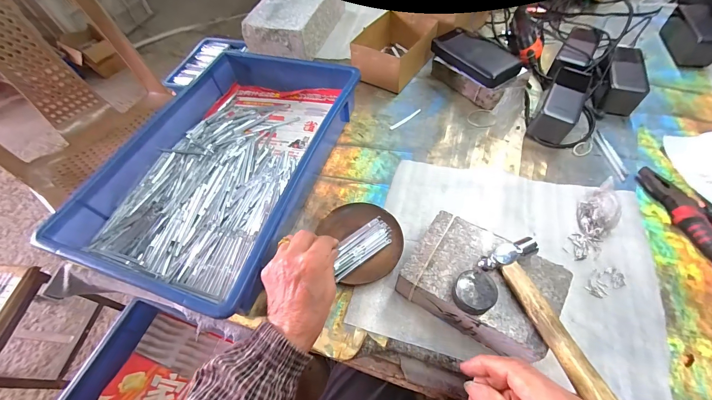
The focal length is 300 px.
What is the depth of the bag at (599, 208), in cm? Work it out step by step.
Opposite edges: (602, 183), (601, 239)
Actual size ≈ 7.4 cm
Size in pixels = √((602 − 601)² + (239 − 183)²) = 56 px
Depth = focal length × actual size ÷ size in pixels = 300 × 7.4 ÷ 56 = 39.6 cm
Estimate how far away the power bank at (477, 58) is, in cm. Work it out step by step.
Opposite edges: (441, 35), (511, 78)
Actual size ≈ 15.1 cm
Size in pixels = √((511 − 441)² + (78 − 35)²) = 82 px
Depth = focal length × actual size ÷ size in pixels = 300 × 15.1 ÷ 82 = 55.2 cm
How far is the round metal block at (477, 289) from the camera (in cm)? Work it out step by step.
Opposite edges: (474, 267), (474, 315)
Actual size ≈ 4.6 cm
Size in pixels = 315 − 267 = 48 px
Depth = focal length × actual size ÷ size in pixels = 300 × 4.6 ÷ 48 = 28.8 cm
